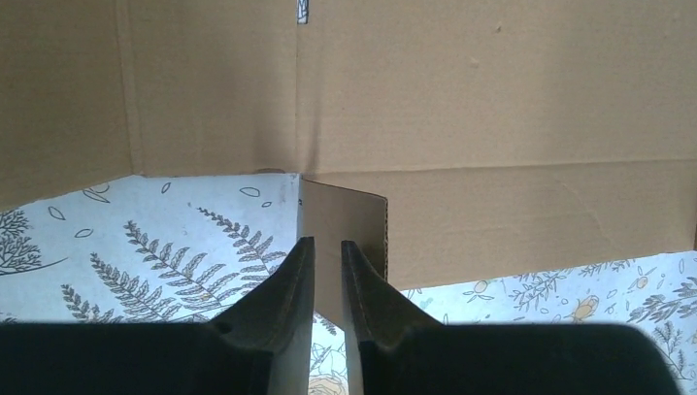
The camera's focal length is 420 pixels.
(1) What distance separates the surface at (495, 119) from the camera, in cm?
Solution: 20.3 cm from the camera.
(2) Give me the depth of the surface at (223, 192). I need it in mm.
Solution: 174 mm, roughly.
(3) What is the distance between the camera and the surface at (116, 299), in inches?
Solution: The depth is 6.9 in.
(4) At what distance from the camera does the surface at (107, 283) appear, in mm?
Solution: It's roughly 171 mm from the lens.
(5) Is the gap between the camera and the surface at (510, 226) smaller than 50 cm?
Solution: Yes.
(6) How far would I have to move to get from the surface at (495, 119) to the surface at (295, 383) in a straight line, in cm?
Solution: Roughly 16.4 cm in a straight line.
